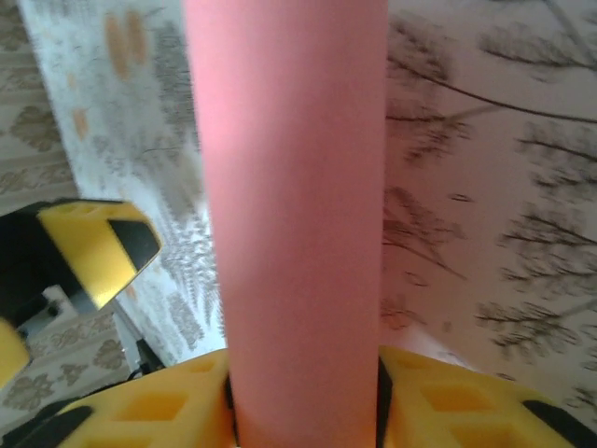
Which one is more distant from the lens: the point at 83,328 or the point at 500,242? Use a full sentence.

For the point at 83,328 versus the point at 500,242, the deeper object is the point at 83,328.

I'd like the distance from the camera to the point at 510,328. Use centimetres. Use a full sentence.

The scene depth at the point at 510,328 is 8.2 centimetres.

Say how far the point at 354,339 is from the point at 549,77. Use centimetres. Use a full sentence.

The point at 549,77 lies at a distance from the point at 354,339 of about 5.7 centimetres.

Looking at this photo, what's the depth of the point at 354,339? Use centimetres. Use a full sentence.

The point at 354,339 has a depth from the camera of 6.6 centimetres.

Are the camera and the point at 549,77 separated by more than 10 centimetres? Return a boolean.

False

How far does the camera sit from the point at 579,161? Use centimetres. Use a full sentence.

The camera is separated from the point at 579,161 by 6.3 centimetres.

